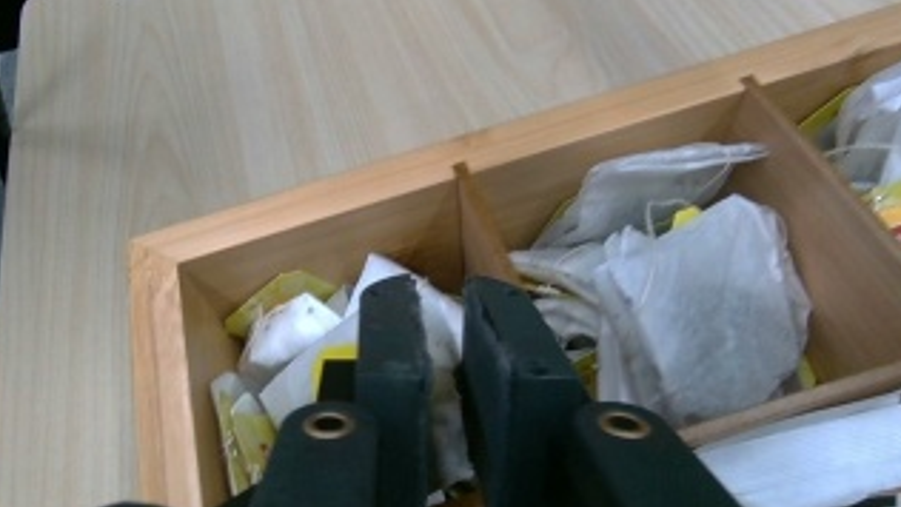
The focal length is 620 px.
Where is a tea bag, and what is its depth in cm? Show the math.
Pixel: (640, 186)
Edges: (638, 156), (656, 224)
Apparent span = √((656 − 638)² + (224 − 156)²) = 70 px
Physical span ≈ 1.6 cm
Distance = focal length × physical span ÷ apparent span = 620 × 1.6 ÷ 70 = 14.2 cm
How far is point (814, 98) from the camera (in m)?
0.15
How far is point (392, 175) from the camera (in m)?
0.14
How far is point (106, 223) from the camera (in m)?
0.25
